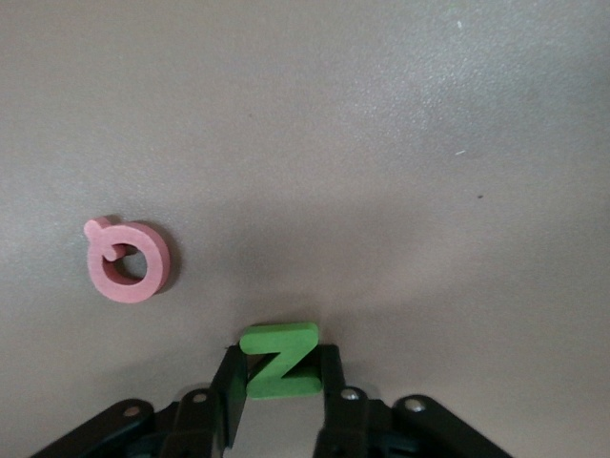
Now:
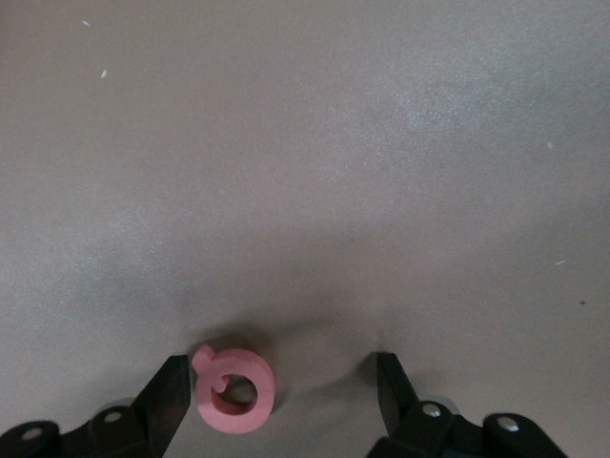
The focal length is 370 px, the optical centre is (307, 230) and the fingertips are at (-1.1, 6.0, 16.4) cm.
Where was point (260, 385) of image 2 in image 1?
[150, 256]
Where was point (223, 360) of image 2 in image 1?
[116, 228]
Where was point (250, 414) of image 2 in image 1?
[137, 286]
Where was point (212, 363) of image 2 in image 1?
[103, 230]
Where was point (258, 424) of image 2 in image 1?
[146, 295]
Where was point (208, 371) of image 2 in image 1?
[99, 238]
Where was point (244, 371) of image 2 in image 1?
[134, 241]
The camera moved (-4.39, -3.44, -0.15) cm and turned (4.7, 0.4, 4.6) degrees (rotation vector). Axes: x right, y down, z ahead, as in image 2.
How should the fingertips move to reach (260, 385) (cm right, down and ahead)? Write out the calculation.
Match in image 1: (150, 256)
Lens distortion: small
With the camera's turn undone = (150, 256) rotated by (-4.7, -0.4, -4.6) degrees = (149, 300)
Shift in x = 149 - 260 = -111 px
Pixels from centre = 149 - 307 = -158 px
Depth = (focal length * move right - pixels from centre * move ahead) / shift = (370 * (-4.39) - (-158) * (-0.15)) / (-111) = (-1624.3 - 23.7) / (-111) = -1648 / (-111) = 14.8 cm
Right of the camera = (x - centre x) * depth / focal length = (260 - 307) * 14.8 / 370 = -1.9 cm
Down from the camera = (y - centre y) * depth / focal length = (385 - 230) * 14.8 / 370 = 6.2 cm
Offset = (right, down, depth) - fingertips = (-1.9, 6.2, 14.8) - (-1.1, 6.0, 16.4) = (-0.8, 0.2, -1.6) cm
Would closing now pinch that exact spot? yes
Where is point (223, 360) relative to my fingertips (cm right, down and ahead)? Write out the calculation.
Match in image 1: (116, 228)
Lens distortion: small
With the camera's turn undone = (116, 228) rotated by (-4.7, -0.4, -4.6) degrees = (114, 274)
Shift in x = 114 - 223 = -109 px
Pixels from centre = 114 - 307 = -193 px
Depth = (focal length * move right - pixels from centre * move ahead) / shift = (370 * (-4.39) - (-193) * (-0.15)) / (-109) = (-1624.3 - 28.95) / (-109) = -1653.25 / (-109) = 15.2 cm
Right of the camera = (x - centre x) * depth / focal length = (223 - 307) * 15.2 / 370 = -3.5 cm
Down from the camera = (y - centre y) * depth / focal length = (360 - 230) * 15.2 / 370 = 5.3 cm
Offset = (right, down, depth) - fingertips = (-3.5, 5.3, 15.2) - (-1.1, 6.0, 16.4) = (-2.4, -0.7, -1.2) cm
Would closing now pinch that exact spot? maybe
